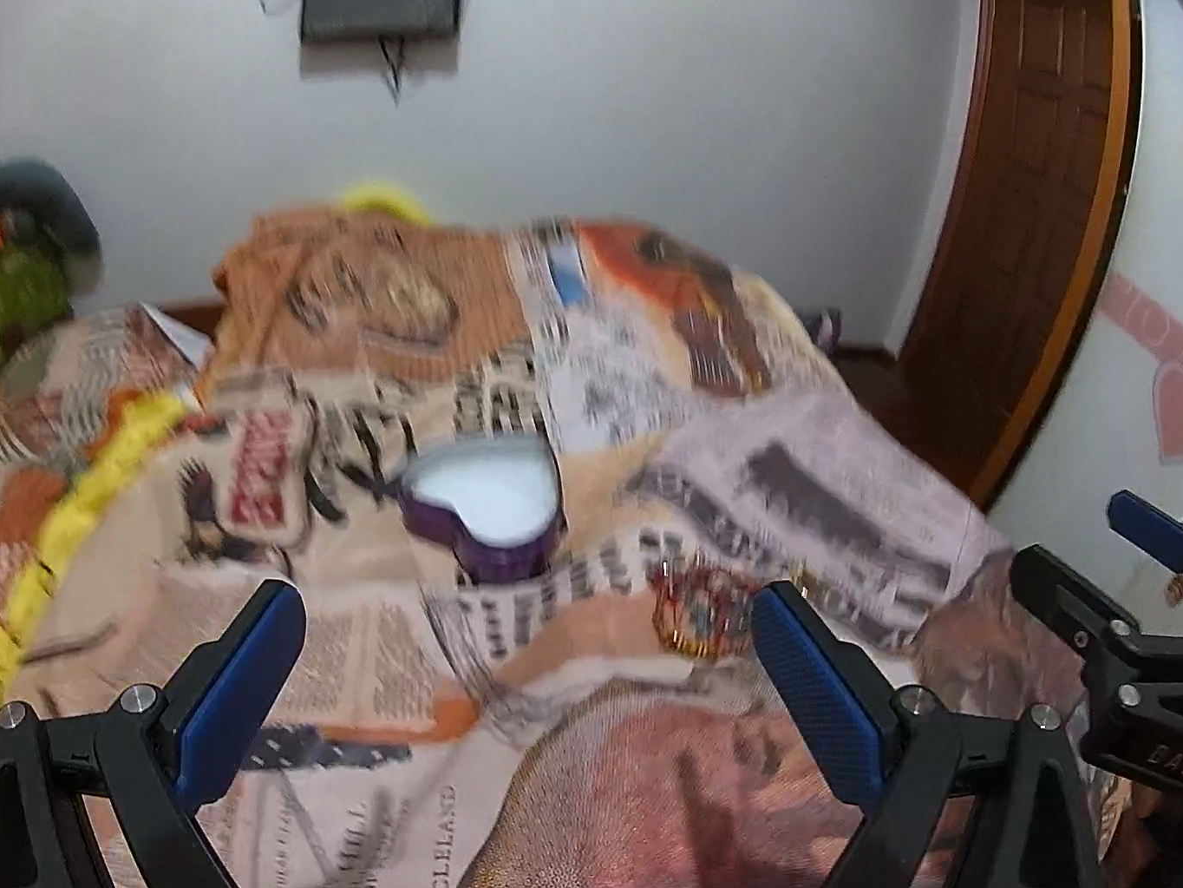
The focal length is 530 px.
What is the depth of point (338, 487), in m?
0.328
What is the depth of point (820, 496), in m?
0.330
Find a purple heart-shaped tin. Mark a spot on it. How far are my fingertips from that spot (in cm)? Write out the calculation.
Where the fingertips would meet: pixel (526, 573), depth ≈ 13.1 cm
Purple heart-shaped tin: pixel (484, 496), depth ≈ 31.2 cm
Forward = object depth - fingertip depth = 31.2 - 13.1 = 18.1 cm
Right of the fingertips ≈ -2.5 cm
Down from the fingertips ≈ 0.2 cm
Distance = √(forward² + right² + down²) = √(18.1² + (-2.5)² + 0.2²) = 18.3 cm
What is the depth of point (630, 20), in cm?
109.7
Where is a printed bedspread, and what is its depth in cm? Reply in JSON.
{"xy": [489, 793], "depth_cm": 15.7}
